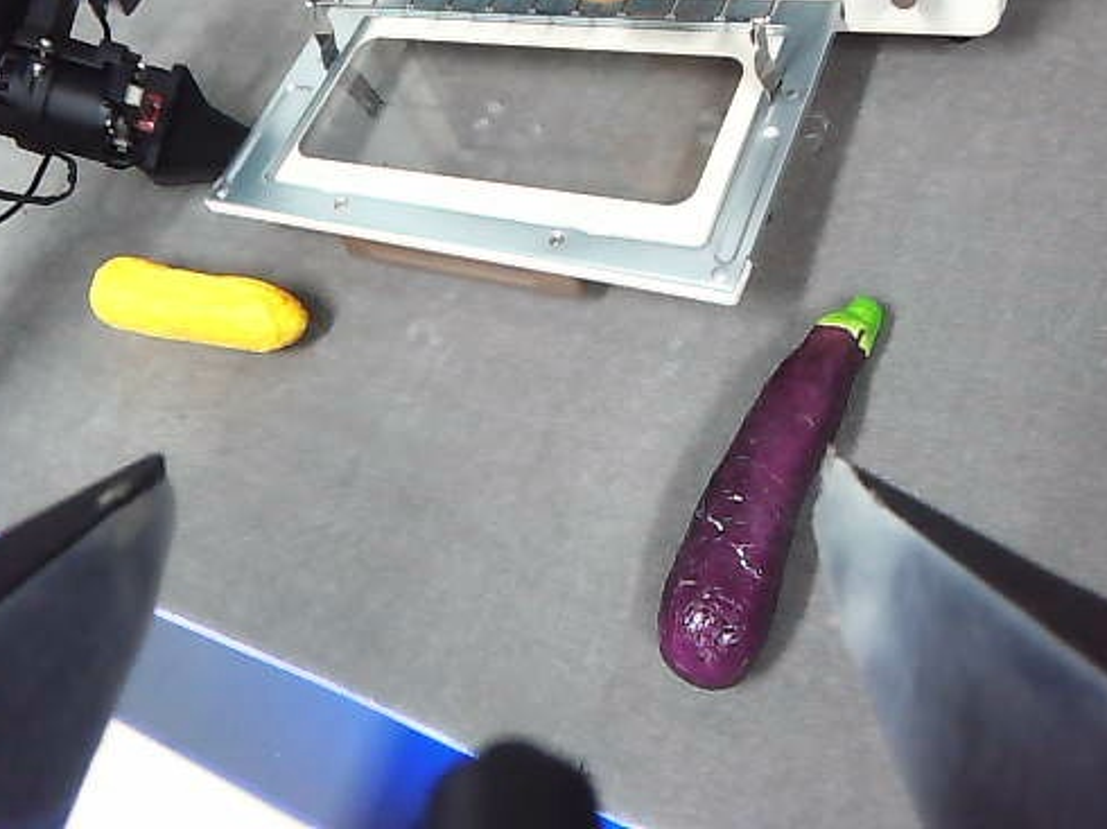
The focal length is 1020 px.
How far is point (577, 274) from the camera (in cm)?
45.3
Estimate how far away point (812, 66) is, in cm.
46.2
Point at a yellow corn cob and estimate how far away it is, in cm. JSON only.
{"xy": [141, 297], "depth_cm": 53.5}
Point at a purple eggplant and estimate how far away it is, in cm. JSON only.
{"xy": [717, 604], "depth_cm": 35.2}
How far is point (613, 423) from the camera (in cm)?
44.1
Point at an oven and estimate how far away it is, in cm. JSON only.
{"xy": [466, 111], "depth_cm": 57.5}
